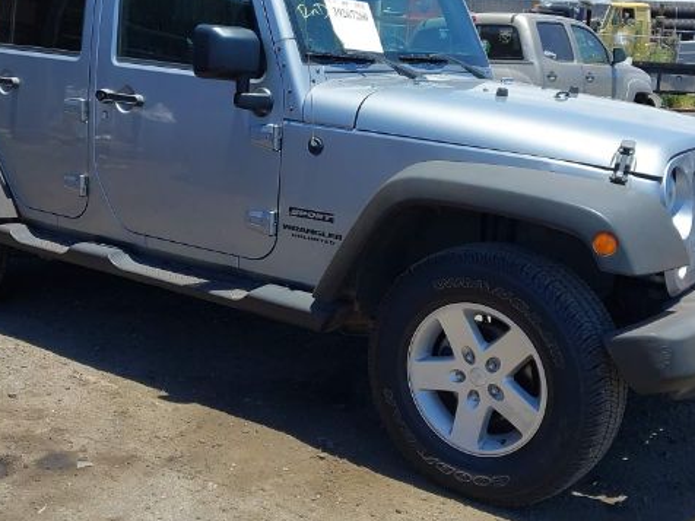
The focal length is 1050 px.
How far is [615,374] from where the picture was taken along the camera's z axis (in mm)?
3460

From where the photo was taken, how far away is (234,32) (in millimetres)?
3969

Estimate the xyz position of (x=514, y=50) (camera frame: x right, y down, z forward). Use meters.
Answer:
(1.96, -2.48, 12.33)

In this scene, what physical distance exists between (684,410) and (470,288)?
1.62 m

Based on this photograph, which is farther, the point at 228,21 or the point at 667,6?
the point at 667,6

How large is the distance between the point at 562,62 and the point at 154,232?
8.92m

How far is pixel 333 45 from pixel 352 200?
0.76 meters

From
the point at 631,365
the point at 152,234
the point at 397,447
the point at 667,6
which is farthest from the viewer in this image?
the point at 667,6

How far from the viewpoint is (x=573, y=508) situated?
376 centimetres

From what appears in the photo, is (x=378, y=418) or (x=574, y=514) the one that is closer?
(x=574, y=514)

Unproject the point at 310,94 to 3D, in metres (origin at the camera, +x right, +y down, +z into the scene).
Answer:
(-0.15, -0.65, 4.09)

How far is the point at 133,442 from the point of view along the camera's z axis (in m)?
4.09

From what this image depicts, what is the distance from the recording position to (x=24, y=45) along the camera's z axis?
5060mm

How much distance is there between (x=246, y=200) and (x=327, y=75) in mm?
609

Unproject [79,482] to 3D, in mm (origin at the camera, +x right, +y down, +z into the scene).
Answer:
(-950, 785, 3742)

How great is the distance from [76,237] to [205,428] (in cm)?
132

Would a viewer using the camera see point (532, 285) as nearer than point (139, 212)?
Yes

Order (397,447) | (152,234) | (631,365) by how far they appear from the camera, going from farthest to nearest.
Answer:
(152,234) > (397,447) > (631,365)

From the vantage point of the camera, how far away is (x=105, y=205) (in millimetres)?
4816

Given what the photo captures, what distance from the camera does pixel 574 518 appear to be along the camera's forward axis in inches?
145

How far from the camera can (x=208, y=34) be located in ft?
12.8

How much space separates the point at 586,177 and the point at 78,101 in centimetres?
245

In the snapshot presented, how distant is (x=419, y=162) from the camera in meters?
3.77
